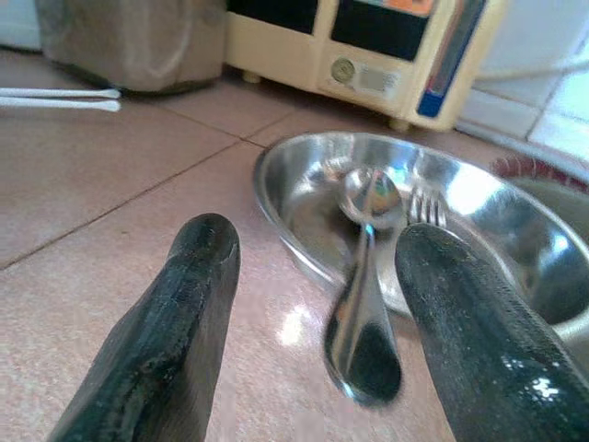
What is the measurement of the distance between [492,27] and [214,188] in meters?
0.24

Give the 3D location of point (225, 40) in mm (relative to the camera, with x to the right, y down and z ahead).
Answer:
(-68, -168, 346)

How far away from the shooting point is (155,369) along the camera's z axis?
56 mm

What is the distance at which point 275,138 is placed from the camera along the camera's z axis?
0.29 meters

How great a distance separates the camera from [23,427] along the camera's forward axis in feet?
0.32

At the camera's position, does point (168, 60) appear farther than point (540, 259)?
Yes

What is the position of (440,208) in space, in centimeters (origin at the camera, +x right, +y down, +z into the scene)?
(9.0, -0.7, 23.2)

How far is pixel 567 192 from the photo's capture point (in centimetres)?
36.8

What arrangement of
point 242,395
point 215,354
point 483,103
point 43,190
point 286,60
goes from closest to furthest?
point 215,354 < point 242,395 < point 43,190 < point 286,60 < point 483,103

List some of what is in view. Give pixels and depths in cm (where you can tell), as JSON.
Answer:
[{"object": "fork", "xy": [426, 208], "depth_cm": 23.0}, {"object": "spoon", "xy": [363, 305]}]

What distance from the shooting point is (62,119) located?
0.24 metres

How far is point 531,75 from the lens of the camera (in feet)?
1.35

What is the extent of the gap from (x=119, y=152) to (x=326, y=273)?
164 millimetres

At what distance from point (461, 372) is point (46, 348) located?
0.400 feet

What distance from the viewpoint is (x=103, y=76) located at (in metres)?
0.28

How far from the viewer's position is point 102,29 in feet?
0.84

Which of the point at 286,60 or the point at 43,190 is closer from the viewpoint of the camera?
the point at 43,190

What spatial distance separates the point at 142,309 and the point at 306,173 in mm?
162
